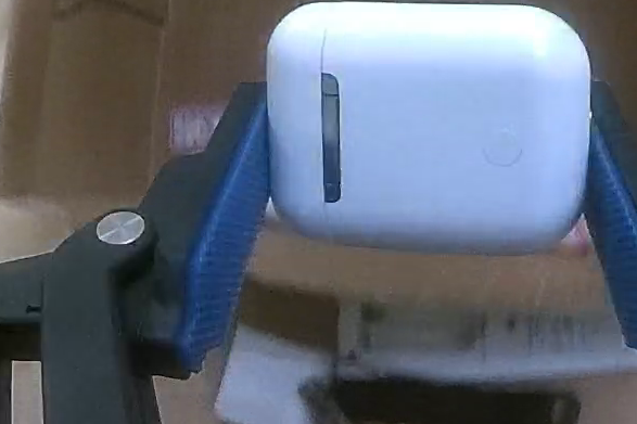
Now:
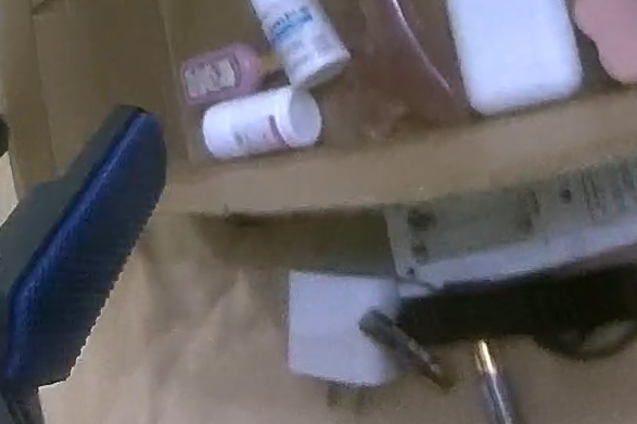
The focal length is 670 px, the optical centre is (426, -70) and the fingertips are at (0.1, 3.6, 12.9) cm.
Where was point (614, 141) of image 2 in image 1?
[568, 287]
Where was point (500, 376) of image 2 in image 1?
out of view
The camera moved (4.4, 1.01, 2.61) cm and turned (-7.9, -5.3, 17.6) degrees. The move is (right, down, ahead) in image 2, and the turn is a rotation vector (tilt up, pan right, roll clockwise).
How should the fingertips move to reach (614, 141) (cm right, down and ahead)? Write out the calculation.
Match in image 1: (568, 287)
Lens distortion: too large to triangulate
Estimated depth ≈ 13.9 cm
Right of the camera ≈ 4.2 cm
Down from the camera ≈ 4.7 cm
From the fingertips = (right, down, depth) − fingertips = (4.2, 4.7, 13.9) − (0.1, 3.6, 12.9) = (4.1, 1.1, 1.0) cm
Between the fingers? maybe
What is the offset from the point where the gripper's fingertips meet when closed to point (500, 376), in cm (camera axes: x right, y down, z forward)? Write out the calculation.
Match in image 1: out of view, so can't triangulate
Estimated depth ≈ 19.1 cm
Right of the camera ≈ 2.5 cm
Down from the camera ≈ 15.2 cm
From the fingertips = (right, down, depth) − fingertips = (2.5, 15.2, 19.1) − (0.1, 3.6, 12.9) = (2.4, 11.6, 6.2) cm
Between the fingers? no
